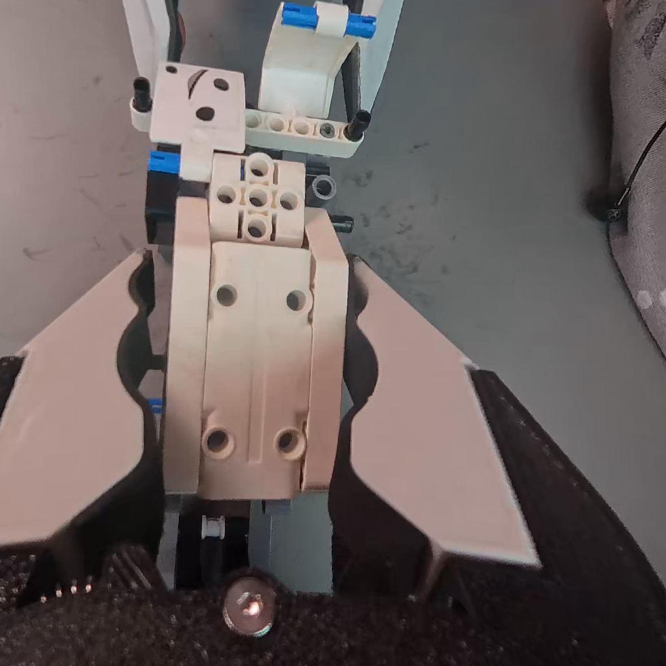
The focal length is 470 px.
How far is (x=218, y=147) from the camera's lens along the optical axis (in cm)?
11.0

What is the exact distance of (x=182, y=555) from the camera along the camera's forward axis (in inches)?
4.48

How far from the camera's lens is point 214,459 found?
98mm

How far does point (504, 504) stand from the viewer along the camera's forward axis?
74 mm

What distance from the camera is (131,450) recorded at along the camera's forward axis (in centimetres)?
7.0

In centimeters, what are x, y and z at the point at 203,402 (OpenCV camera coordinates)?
(-2.9, 1.5, 9.6)

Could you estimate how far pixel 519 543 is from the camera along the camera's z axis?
7.0 cm

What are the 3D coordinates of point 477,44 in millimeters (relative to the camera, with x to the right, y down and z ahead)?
(70, -149, 249)

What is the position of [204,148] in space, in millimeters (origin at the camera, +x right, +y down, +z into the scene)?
(-33, -46, 109)

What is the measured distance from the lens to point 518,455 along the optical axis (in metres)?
0.082

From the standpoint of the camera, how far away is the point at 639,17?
0.237m

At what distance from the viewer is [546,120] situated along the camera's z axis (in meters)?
0.252

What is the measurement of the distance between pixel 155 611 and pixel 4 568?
0.022 meters
